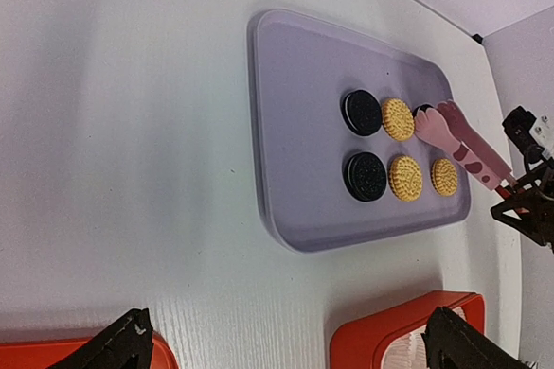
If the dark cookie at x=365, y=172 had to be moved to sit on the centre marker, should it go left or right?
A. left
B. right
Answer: A
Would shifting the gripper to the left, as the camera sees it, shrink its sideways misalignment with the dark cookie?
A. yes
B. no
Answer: B
